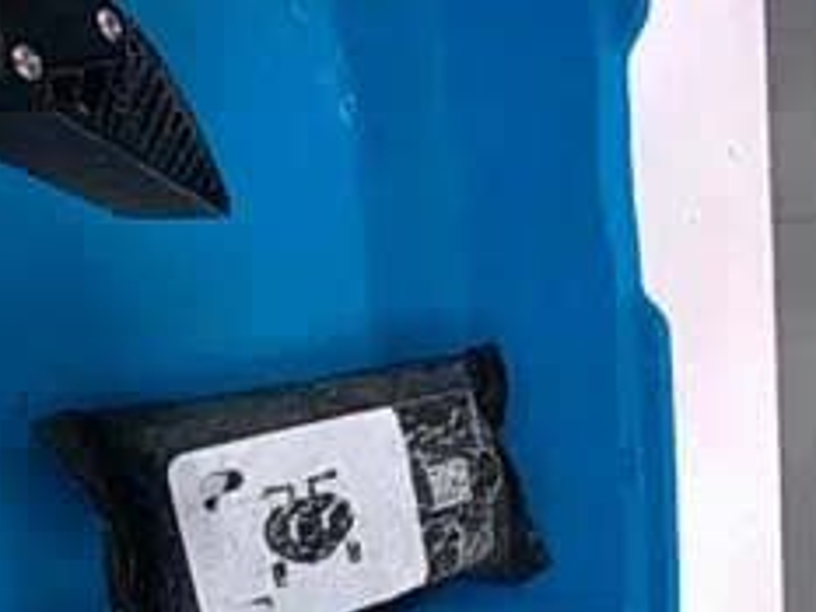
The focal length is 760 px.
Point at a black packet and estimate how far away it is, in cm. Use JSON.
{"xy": [295, 498], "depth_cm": 20.9}
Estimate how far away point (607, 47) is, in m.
0.222
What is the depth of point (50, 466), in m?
0.201
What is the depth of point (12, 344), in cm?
19.4
